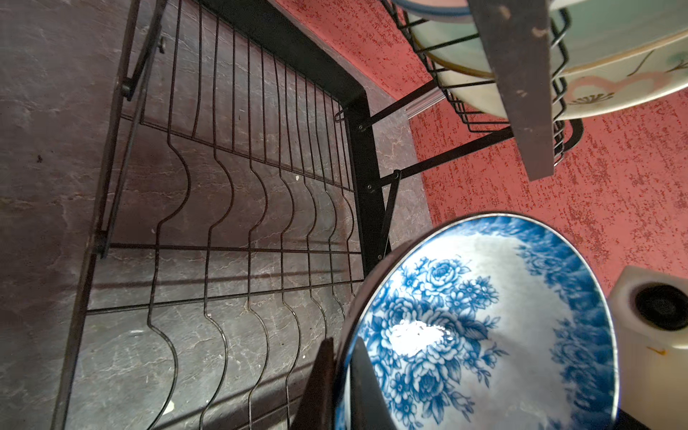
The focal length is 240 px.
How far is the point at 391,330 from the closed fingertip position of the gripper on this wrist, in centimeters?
3.7

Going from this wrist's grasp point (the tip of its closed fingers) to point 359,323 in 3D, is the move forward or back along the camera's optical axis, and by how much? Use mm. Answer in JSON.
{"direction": "back", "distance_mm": 23}

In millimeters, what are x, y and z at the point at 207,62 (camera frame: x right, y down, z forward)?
(-135, -142, 243)

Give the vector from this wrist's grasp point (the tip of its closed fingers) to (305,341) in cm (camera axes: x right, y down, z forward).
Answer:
(-3.9, 8.0, 17.2)

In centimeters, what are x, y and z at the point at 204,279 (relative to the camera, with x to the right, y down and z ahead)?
(-11.6, 5.2, 20.5)

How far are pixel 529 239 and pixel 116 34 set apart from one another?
32.7 centimetres

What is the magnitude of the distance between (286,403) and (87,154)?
0.833 feet

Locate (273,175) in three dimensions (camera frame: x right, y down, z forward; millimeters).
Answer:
(-79, -41, 282)

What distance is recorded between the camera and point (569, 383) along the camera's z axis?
0.108 m

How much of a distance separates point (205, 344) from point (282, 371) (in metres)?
0.081

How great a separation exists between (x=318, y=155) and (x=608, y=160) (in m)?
0.595

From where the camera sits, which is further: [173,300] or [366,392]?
[173,300]

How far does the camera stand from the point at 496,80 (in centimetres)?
9.5

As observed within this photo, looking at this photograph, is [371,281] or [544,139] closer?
[371,281]

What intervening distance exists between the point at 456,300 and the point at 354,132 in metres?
0.308

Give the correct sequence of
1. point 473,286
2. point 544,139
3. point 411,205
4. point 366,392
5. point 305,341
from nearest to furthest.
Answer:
point 366,392 < point 473,286 < point 544,139 < point 305,341 < point 411,205

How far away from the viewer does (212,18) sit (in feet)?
0.836

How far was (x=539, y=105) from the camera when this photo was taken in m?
0.114

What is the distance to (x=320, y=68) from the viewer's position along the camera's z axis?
0.335 meters

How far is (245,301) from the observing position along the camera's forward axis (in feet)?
0.748

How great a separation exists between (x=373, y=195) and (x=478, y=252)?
236mm

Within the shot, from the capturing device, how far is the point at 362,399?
0.065 m

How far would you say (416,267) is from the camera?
0.118 meters

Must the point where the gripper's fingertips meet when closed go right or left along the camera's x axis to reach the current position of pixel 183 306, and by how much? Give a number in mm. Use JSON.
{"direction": "left", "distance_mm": 124}

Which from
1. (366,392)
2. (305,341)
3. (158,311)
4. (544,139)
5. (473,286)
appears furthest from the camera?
(305,341)

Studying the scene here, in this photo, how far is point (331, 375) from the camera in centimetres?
7.6

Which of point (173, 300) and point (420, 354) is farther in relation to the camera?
point (173, 300)
